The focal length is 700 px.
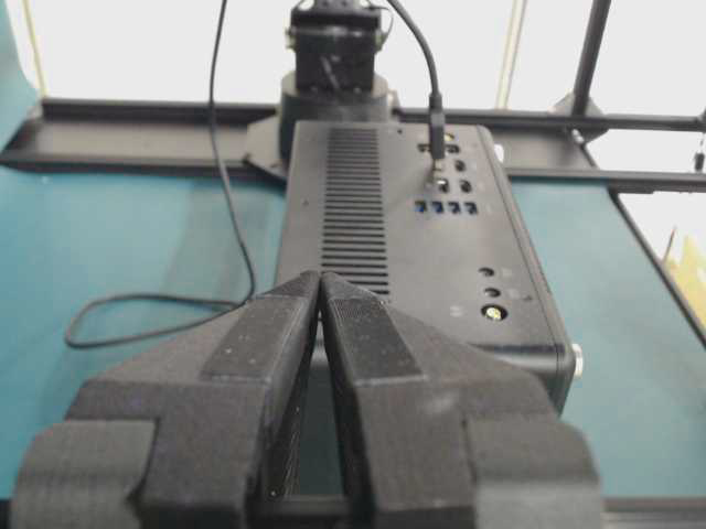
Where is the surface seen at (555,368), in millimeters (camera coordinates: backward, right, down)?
(-272, 84, 42)

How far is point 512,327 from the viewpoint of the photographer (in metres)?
0.281

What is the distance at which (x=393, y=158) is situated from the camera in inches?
15.84

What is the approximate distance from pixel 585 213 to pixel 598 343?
0.736 ft

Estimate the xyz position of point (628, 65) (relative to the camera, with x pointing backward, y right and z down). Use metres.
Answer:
(-1.661, 0.684, -0.463)

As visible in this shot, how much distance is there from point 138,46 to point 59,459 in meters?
1.610

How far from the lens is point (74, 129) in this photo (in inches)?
35.85

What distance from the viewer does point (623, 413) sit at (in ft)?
1.710

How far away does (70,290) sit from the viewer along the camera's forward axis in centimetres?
62.1

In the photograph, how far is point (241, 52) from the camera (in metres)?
1.581

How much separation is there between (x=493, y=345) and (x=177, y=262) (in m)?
0.444

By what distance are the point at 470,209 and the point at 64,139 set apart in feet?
2.225

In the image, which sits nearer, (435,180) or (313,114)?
(435,180)

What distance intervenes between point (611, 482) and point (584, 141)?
583mm

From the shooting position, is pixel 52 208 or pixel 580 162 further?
pixel 580 162

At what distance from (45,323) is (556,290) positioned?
0.450 m

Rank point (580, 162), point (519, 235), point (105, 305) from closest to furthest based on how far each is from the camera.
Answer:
point (519, 235) → point (105, 305) → point (580, 162)

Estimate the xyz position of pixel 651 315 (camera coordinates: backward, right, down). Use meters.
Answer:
(-0.623, 0.277, 0.050)

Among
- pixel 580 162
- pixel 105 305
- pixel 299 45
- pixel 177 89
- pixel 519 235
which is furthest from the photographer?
pixel 177 89

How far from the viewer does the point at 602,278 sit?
66.8 cm

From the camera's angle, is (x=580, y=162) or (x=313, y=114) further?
(x=580, y=162)

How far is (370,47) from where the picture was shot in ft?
2.386

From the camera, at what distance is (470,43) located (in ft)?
5.094
